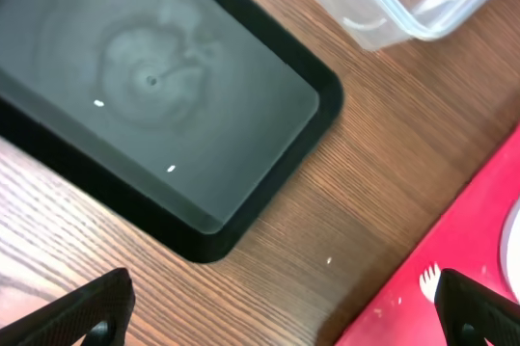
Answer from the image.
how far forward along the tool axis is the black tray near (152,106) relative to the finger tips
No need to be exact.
0.19 meters or so.
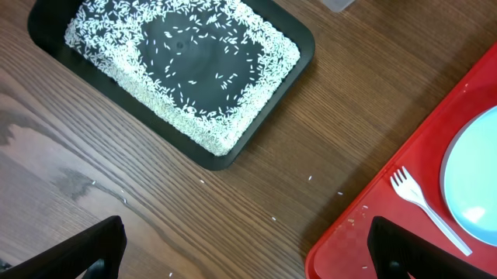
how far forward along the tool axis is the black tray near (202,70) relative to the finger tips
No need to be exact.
0.24 meters or so.
